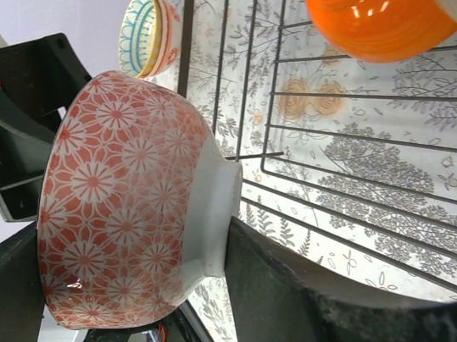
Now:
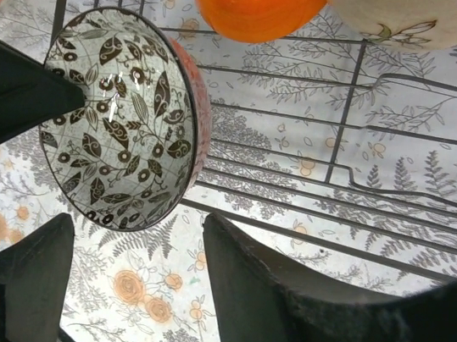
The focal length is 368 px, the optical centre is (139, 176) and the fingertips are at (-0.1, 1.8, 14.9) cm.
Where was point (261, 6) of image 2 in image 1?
[382, 24]
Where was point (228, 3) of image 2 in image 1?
[347, 27]
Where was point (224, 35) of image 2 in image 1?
[356, 58]
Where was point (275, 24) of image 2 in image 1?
[415, 38]
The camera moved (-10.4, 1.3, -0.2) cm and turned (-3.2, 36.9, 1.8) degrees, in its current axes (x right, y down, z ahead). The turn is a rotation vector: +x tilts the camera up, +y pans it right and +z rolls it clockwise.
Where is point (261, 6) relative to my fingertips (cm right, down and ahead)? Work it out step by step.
Same point in image 1: (382, 24)
Lens distortion: small
Without the rotation = (382, 24) rotated by (3.2, -36.9, -1.8) degrees = (114, 23)
Disparity in x = 114 - 261 = -147 px
Pixels from centre = 114 - 139 = -25 px
Depth = (focal length × move right - pixels from centre × move ahead) / disparity = (368 × (-10.4) - (-25) × (-0.2)) / (-147) = (-3827.2 - 5) / (-147) = -3832.2 / (-147) = 26.1 cm
Right of the camera ≈ 8.7 cm
Down from the camera ≈ -12.2 cm
Offset = (right, down, depth) - fingertips = (8.7, -12.2, 26.1) - (-0.1, 1.8, 14.9) = (8.8, -14.0, 11.2) cm
Would the fingertips close on that exact spot? no
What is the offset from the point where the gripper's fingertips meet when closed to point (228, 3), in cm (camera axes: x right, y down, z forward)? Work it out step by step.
Same point in image 1: (347, 27)
Lens distortion: small
Without the rotation = (347, 27) rotated by (3.2, -36.9, -1.8) degrees = (88, 20)
Disparity in x = 88 - 228 = -140 px
Pixels from centre = 88 - 139 = -51 px
Depth = (focal length × move right - pixels from centre × move ahead) / disparity = (368 × (-10.4) - (-51) × (-0.2)) / (-140) = (-3827.2 - 10.2) / (-140) = -3837.4 / (-140) = 27.4 cm
Right of the camera = (x - centre x) × depth / focal length = (228 - 139) × 27.4 / 368 = 6.6 cm
Down from the camera = (y - centre y) × depth / focal length = (3 - 176) × 27.4 / 368 = -12.9 cm
Offset = (right, down, depth) - fingertips = (6.6, -12.9, 27.4) - (-0.1, 1.8, 14.9) = (6.7, -14.7, 12.5) cm
Would the fingertips close on that exact spot? no
